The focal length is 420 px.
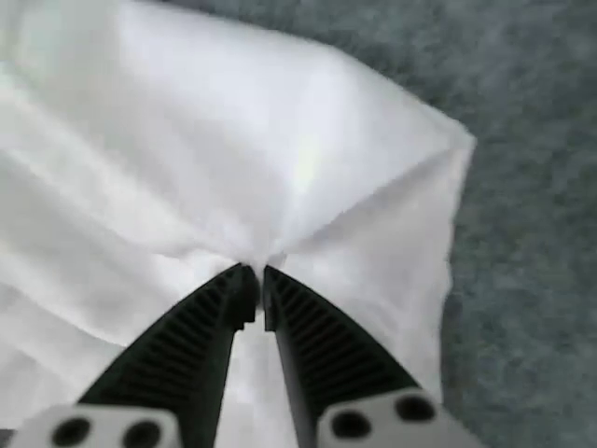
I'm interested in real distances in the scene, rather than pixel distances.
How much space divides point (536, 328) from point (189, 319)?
147 millimetres

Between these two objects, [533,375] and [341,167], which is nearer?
[341,167]

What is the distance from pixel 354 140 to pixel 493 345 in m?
0.114

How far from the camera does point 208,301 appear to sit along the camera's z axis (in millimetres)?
111

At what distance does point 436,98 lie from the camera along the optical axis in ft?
0.456

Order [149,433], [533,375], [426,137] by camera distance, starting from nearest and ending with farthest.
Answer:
[149,433]
[426,137]
[533,375]

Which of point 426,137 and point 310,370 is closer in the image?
point 310,370

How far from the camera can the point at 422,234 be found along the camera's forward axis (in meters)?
0.145

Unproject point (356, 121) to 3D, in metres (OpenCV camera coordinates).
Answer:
(0.019, -0.029, 0.127)

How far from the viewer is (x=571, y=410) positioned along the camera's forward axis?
0.195 m

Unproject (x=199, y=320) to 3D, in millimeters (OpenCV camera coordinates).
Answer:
(-23, 25, 105)

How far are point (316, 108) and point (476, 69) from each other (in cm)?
5.3

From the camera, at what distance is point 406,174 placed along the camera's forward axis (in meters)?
0.133

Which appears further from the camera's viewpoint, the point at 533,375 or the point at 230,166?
the point at 533,375

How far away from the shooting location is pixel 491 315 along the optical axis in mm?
174

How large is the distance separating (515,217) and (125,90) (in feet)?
0.465

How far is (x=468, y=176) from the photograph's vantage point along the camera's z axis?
0.150 m

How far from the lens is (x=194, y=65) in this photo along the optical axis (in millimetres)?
129

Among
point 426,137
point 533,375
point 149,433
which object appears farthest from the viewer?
point 533,375

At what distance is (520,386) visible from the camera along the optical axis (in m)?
0.189

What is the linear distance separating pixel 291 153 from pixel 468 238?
0.078 m

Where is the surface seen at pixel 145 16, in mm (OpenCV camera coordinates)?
(-43, -60, 126)
